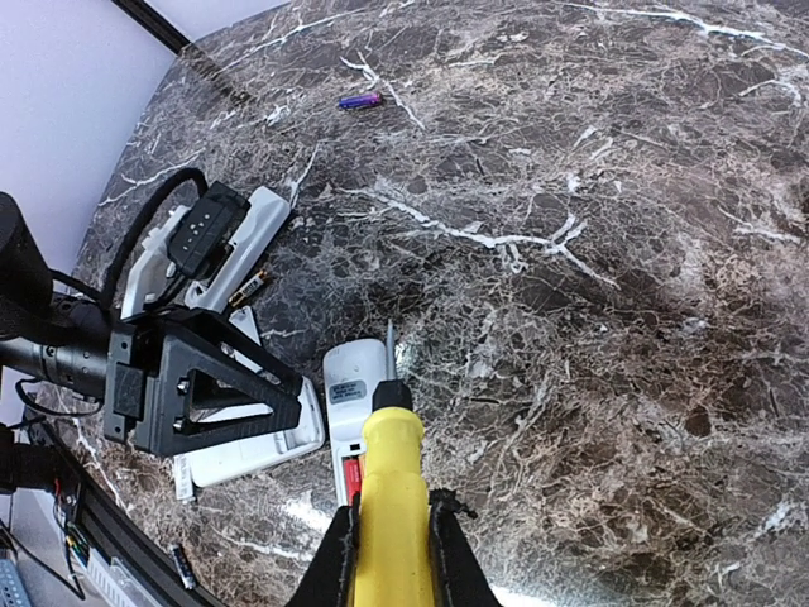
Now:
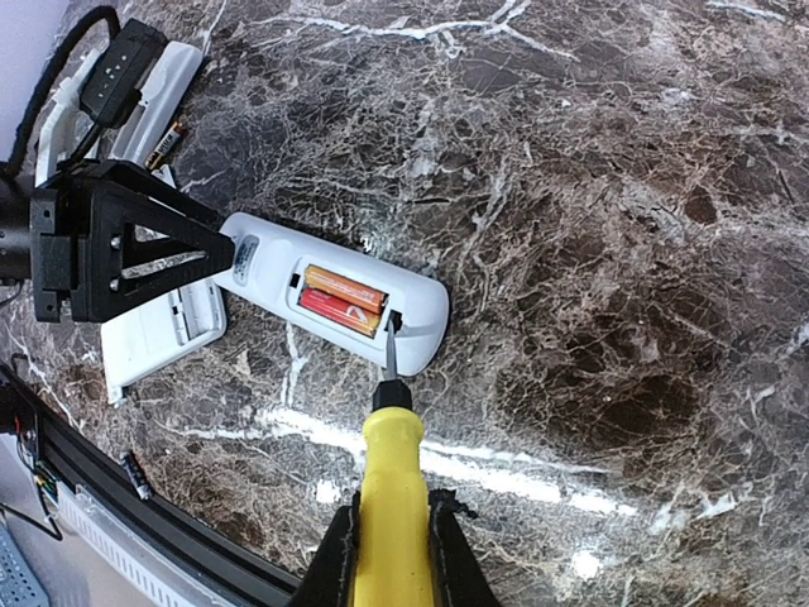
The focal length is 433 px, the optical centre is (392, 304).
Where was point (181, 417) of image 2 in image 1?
[238, 530]
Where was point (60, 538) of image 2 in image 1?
[82, 597]
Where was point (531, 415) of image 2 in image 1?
[541, 574]
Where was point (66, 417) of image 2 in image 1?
[113, 496]
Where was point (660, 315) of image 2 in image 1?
[652, 507]
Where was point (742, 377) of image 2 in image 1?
[713, 555]
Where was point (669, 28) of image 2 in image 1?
[699, 258]
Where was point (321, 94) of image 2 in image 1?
[400, 282]
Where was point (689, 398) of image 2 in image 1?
[667, 570]
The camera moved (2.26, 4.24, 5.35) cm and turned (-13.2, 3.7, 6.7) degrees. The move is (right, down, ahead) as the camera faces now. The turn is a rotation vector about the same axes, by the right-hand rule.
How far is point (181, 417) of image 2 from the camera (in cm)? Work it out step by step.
In image 1: (238, 530)
Lens distortion: too large to triangulate
Estimated depth ≈ 26.8 cm
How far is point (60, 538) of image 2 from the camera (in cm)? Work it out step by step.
In image 1: (82, 597)
Lens distortion: too large to triangulate
Estimated depth ≈ 33.7 cm
